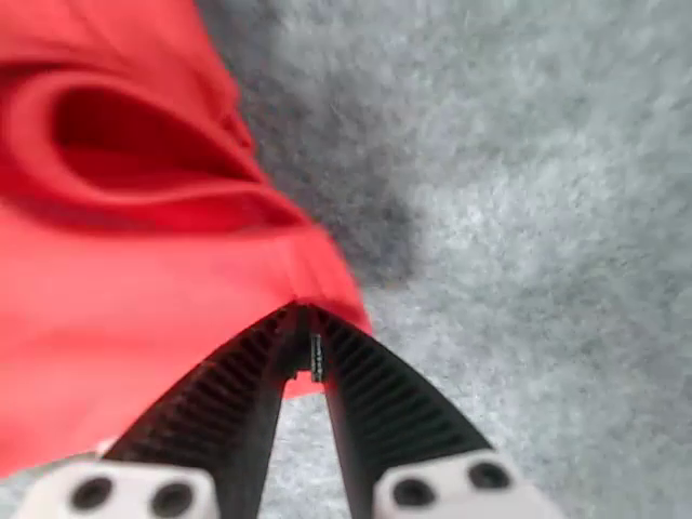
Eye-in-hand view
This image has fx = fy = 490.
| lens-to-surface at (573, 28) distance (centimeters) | 11.6 |
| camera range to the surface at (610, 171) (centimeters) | 13.2 |
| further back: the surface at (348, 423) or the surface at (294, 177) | surface at (294, 177) |
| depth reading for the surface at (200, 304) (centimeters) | 15.5 |
